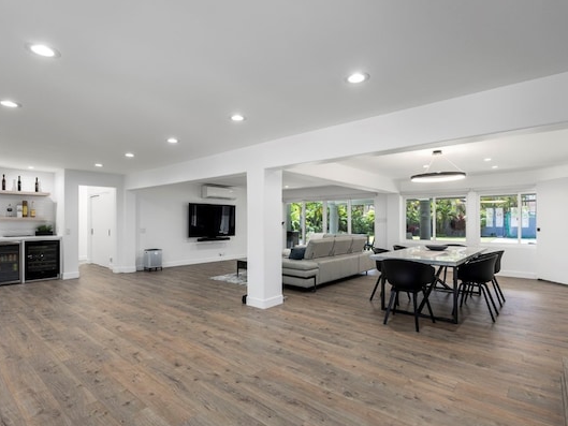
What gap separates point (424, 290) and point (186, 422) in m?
3.20

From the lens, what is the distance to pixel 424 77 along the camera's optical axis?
253 cm

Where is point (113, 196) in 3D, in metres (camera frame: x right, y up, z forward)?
(-4.40, 0.42, 7.92)

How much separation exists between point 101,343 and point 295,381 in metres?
2.12

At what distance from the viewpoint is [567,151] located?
5.30 m

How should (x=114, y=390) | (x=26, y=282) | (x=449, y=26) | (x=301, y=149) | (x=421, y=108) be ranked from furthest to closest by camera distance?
1. (x=26, y=282)
2. (x=301, y=149)
3. (x=421, y=108)
4. (x=114, y=390)
5. (x=449, y=26)

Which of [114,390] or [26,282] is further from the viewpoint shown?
[26,282]

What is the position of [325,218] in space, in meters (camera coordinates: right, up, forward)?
(1.38, -0.18, 10.44)

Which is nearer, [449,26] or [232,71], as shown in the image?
[449,26]

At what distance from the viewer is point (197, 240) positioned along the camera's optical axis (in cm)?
926

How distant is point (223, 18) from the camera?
178 centimetres

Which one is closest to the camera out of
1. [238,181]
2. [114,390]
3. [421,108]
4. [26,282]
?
[114,390]

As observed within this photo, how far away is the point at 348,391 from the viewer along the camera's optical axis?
2376 mm

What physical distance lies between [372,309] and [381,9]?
12.7 ft

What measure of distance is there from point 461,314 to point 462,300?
63cm

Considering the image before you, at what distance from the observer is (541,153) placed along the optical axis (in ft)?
17.9

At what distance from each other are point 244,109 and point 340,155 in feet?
4.14

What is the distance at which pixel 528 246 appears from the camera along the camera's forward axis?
7228 millimetres

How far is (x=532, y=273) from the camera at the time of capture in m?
7.12

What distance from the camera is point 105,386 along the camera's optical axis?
238 cm

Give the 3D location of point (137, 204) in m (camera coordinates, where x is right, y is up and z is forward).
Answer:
(-3.78, 0.22, 7.97)

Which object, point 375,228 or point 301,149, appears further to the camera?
point 375,228

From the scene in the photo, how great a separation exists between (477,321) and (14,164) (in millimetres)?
8640
